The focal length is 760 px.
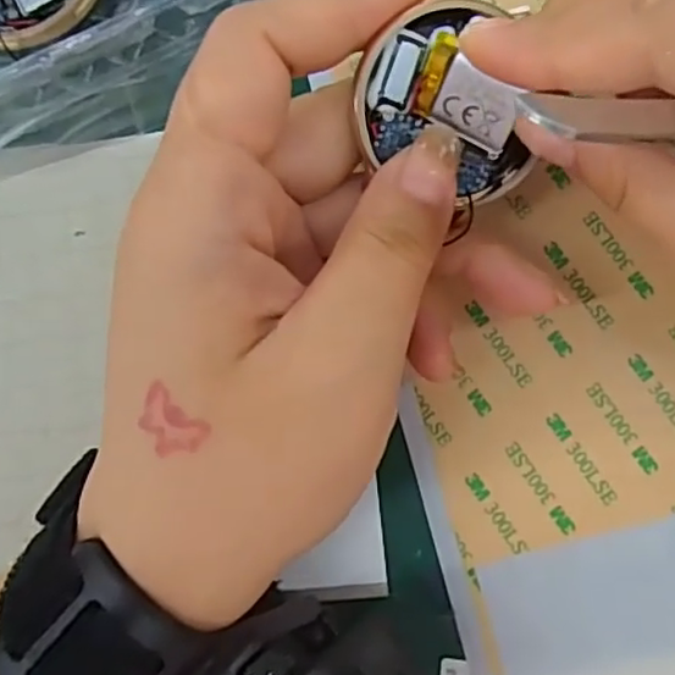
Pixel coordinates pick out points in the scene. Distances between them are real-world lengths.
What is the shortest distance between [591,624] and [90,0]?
0.199m

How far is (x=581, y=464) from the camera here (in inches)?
7.79

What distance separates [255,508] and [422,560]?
8.1cm

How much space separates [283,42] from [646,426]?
0.131 meters

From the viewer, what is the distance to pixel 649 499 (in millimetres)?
195

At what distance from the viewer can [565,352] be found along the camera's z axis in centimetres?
19.8

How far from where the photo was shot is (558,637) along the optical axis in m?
0.198

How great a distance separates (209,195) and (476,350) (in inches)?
3.61

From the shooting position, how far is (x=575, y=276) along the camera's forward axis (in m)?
0.197

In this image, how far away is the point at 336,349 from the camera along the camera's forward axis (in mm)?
138

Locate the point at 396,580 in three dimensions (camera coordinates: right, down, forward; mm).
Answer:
(16, 62, 206)

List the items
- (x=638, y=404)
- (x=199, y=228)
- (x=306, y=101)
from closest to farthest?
(x=199, y=228), (x=306, y=101), (x=638, y=404)

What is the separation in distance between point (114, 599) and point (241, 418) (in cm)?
4.6

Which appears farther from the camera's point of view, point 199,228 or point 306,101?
point 306,101

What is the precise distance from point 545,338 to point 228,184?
9.9 centimetres

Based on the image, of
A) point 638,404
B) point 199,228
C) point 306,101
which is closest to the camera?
point 199,228

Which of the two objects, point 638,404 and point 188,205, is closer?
point 188,205

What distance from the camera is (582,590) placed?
0.197m

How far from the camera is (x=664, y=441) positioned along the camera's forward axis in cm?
19.4

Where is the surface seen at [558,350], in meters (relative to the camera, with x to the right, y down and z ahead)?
(0.058, 0.003, 0.198)

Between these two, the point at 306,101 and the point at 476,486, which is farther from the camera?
the point at 476,486

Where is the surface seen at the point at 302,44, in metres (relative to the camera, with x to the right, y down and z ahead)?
(-0.007, -0.057, 0.145)

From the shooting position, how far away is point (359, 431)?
0.464 ft
